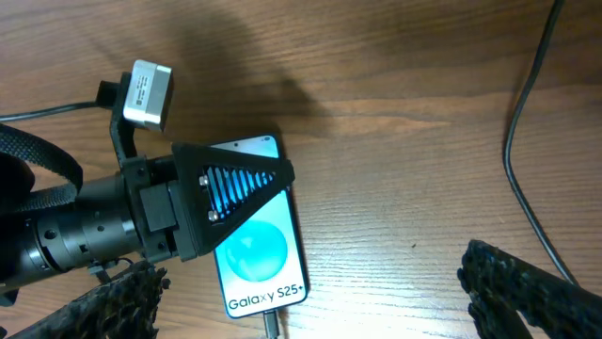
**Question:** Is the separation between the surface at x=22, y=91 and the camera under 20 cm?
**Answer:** no

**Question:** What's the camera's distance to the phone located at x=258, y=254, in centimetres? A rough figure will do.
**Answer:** 28

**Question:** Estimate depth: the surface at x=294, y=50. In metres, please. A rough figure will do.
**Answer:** 0.29

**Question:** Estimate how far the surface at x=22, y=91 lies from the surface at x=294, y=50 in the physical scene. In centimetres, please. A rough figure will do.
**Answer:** 38

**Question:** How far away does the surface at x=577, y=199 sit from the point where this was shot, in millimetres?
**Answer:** 222

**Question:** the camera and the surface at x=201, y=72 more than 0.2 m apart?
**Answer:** yes

